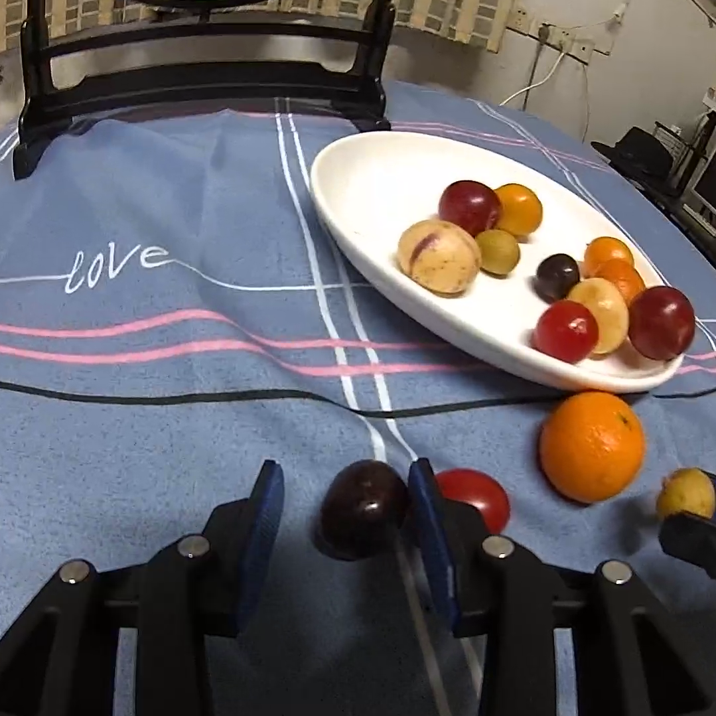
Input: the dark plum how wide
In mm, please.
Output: 23 mm
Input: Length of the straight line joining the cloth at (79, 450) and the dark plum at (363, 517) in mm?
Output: 101 mm
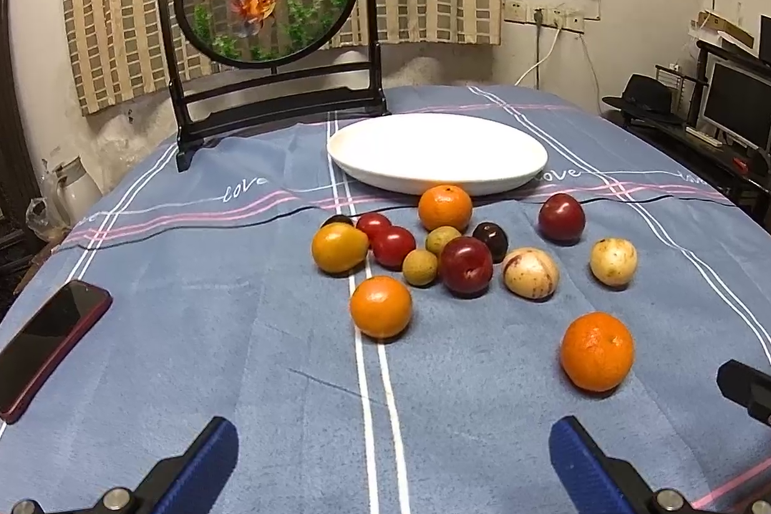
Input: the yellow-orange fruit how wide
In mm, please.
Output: 41 mm
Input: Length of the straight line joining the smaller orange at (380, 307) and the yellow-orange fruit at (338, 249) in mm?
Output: 73 mm
